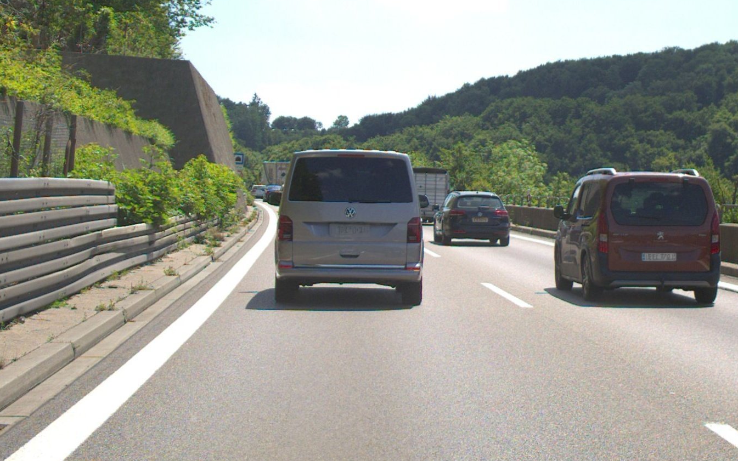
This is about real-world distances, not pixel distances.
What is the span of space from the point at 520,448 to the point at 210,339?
761cm

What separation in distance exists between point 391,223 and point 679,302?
503 centimetres

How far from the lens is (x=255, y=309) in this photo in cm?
2229

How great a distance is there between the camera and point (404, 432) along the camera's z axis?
11.7m

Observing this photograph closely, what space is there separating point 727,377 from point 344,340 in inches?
165

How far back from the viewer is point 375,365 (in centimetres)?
1572

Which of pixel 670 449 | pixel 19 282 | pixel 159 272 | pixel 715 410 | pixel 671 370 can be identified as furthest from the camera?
pixel 159 272

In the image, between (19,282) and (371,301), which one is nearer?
(19,282)

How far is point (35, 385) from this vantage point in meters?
13.4

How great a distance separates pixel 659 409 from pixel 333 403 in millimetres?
2254

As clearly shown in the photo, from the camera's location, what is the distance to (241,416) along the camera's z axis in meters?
12.3

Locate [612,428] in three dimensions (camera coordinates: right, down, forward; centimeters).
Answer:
(153, 123, 1180)

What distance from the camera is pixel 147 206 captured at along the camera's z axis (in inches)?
1204

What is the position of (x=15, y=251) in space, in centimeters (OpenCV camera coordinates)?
(-306, 18, 1635)

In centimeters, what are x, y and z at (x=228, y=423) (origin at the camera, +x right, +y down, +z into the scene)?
(-88, 121, 1188)

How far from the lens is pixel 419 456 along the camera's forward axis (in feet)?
34.6

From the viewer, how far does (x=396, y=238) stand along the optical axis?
22.5m

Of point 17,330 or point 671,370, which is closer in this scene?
point 671,370

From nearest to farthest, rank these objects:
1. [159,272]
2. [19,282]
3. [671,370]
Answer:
[671,370], [19,282], [159,272]

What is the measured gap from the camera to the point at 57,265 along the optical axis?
19.2 m

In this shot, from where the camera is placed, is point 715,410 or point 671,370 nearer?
point 715,410

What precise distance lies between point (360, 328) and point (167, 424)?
789 centimetres

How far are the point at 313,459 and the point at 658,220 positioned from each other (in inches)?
584
